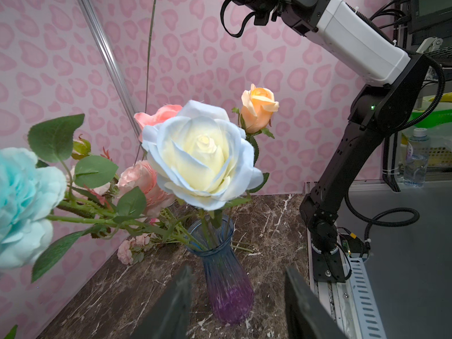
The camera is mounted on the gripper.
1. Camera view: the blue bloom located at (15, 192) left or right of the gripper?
Easy: left.
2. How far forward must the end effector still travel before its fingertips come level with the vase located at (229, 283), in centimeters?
Around 19.1 centimeters to go.
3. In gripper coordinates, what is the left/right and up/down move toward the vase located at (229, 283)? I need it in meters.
Move the gripper 0.016 meters left and 0.294 meters down.
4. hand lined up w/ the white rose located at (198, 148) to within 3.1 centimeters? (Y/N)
N.
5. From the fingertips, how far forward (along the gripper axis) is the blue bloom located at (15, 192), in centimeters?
About 3.1 centimeters.
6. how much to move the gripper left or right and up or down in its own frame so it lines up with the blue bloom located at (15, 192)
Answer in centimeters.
Go 12.9 centimeters left and 2.5 centimeters up.
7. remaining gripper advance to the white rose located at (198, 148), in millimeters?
Roughly 60 millimeters.
